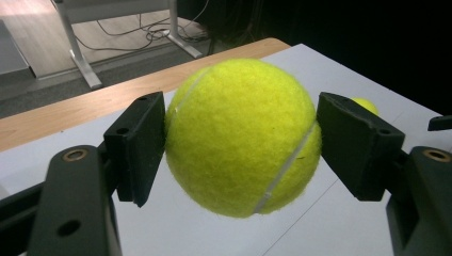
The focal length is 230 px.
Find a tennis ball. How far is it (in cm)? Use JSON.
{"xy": [242, 128], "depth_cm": 8.6}
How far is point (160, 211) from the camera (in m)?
0.264
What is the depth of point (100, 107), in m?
0.410
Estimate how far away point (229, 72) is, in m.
0.094
